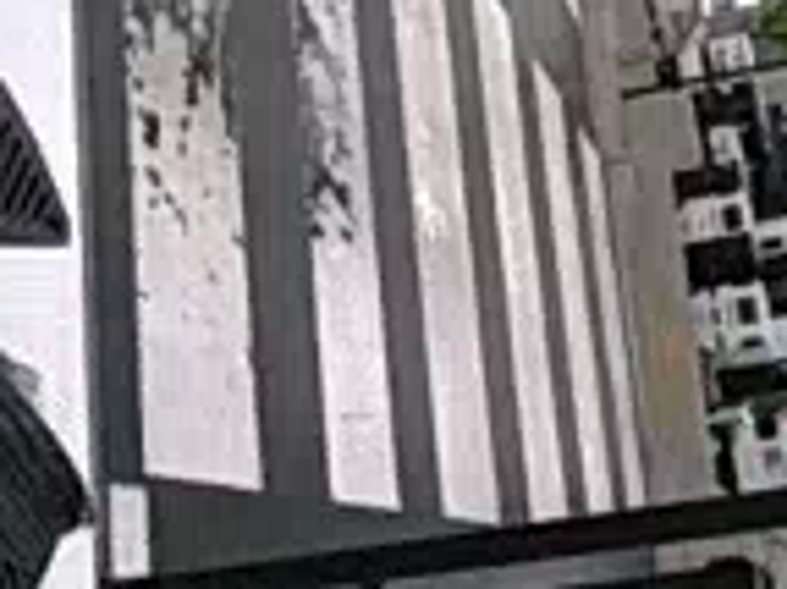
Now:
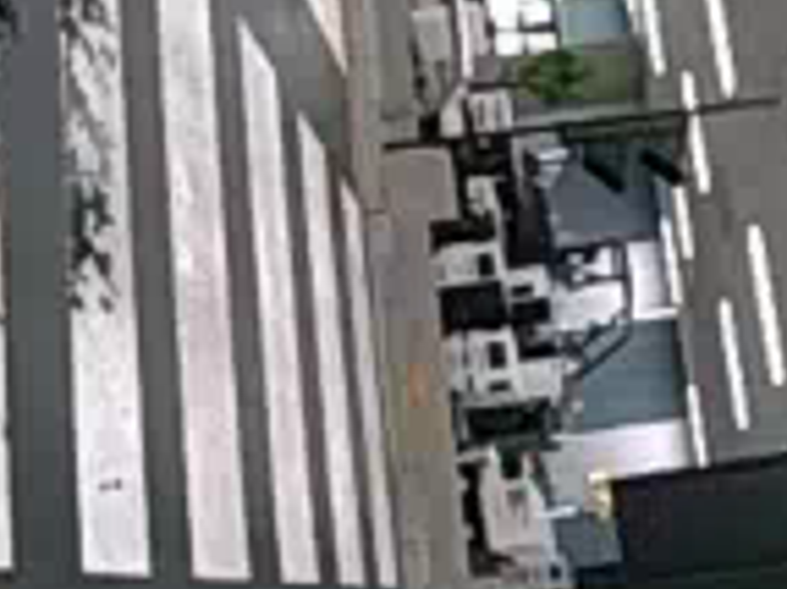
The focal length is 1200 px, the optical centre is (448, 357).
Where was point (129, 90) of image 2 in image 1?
[361, 24]
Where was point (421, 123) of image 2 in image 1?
[659, 68]
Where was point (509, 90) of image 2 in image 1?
[749, 37]
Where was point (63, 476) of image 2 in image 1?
[309, 403]
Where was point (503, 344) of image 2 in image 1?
[753, 299]
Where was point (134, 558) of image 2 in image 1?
[383, 492]
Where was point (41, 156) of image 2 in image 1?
[276, 81]
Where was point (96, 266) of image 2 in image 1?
[335, 197]
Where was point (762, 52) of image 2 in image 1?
out of view
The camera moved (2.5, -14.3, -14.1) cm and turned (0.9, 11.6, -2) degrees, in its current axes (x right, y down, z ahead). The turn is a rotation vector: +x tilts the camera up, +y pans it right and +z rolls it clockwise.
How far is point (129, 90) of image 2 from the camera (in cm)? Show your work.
Same point in image 1: (361, 24)
Lens distortion: small
Corrected for the turn = (361, 24) rotated by (-0.9, -11.6, 2) degrees = (123, 26)
Shift in y = 26 - 90 = -64 px
Pixels from centre = 26 - 357 = -331 px
Depth = (focal length × move down - pixels from centre × move ahead) / shift = (1200 × (-14.3) - (-331) × (-14.1)) / (-64) = (-17160 - 4667.1) / (-64) = -21827.1 / (-64) = 341.0 cm
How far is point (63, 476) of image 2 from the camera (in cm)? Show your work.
Same point in image 1: (309, 403)
Lens distortion: small
Corrected for the turn = (309, 403) rotated by (-0.9, -11.6, 2) degrees = (51, 415)
Shift in y = 415 - 476 = -61 px
Pixels from centre = 415 - 357 = 58 px
Depth = (focal length × move down - pixels from centre × move ahead) / shift = (1200 × (-14.3) - 58 × (-14.1)) / (-61) = (-17160 - (-817.8)) / (-61) = -16342.2 / (-61) = 267.9 cm
